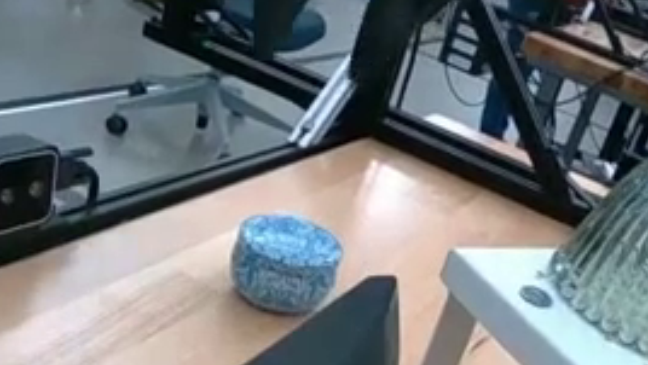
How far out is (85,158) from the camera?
0.516 metres

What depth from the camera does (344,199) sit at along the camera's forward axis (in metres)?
0.653

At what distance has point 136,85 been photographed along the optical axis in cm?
332.5

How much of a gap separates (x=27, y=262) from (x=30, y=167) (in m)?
0.052

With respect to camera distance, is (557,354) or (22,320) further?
(22,320)

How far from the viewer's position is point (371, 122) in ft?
2.699

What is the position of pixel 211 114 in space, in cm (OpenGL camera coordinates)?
(-40.1, 25.4, -308.2)

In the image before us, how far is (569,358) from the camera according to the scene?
185 millimetres

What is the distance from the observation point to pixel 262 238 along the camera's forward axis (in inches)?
18.30

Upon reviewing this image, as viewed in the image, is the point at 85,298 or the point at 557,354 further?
the point at 85,298

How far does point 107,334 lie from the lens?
41.9 cm

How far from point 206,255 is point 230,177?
0.137 meters

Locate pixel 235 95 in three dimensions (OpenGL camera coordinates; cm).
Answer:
(-32.1, 33.6, -315.9)

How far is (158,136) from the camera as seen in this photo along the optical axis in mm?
2939

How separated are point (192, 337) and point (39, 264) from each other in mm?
97

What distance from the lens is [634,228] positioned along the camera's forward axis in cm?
20.8

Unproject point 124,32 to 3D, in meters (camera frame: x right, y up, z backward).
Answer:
(-0.909, 0.707, -3.954)

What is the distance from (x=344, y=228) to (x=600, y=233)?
393mm

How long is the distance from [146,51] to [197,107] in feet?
2.118

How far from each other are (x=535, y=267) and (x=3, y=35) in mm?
3538
